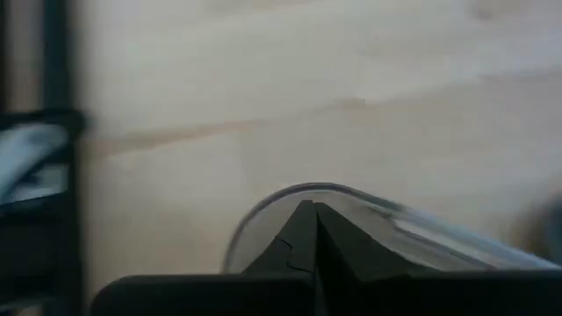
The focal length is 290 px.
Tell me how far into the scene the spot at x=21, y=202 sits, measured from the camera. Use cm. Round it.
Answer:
18 cm.
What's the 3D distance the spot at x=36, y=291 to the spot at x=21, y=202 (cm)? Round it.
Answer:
6 cm.
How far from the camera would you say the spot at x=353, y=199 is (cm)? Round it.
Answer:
19 cm.
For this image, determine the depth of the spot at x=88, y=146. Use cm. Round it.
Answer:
22 cm.
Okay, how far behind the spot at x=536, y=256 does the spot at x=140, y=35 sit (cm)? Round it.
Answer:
6 cm.
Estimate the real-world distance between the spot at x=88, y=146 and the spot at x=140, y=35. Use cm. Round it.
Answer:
10 cm.
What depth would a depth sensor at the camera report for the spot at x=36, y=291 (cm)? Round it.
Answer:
17 cm.
